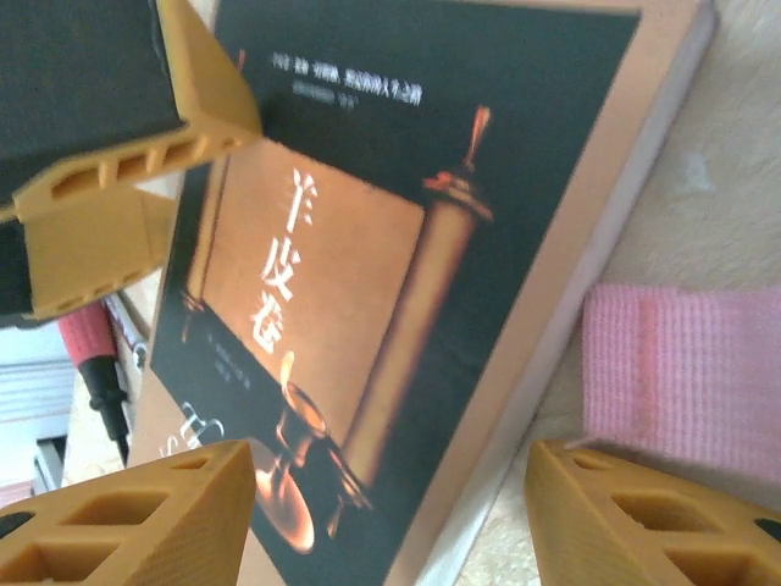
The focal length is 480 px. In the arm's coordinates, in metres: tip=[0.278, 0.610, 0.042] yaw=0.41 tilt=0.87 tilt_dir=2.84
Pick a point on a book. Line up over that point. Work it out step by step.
Book: pixel (383, 267)
Spot straight below the gripper: (410, 456)
Offset right in the picture ≈ -0.006 m
Offset up in the picture ≈ 0.039 m
Picture right, in the arm's axes = (cos(yaw), sin(yaw)) = (cos(0.41), sin(0.41)) = (0.917, 0.399)
Picture up, in the arm's axes = (-sin(yaw), cos(yaw)) = (-0.399, 0.917)
Move = offset right · picture right + offset up · picture up = -0.006 · (0.917, 0.399) + 0.039 · (-0.399, 0.917) = (-0.021, 0.033) m
Target = tip + move = (0.278, 0.610) + (-0.021, 0.033) = (0.257, 0.643) m
Length of the move = √((-0.021)² + 0.033²) = 0.039 m
Lined up before the move (within 0.02 m)? 0.039 ≥ 0.02, so no
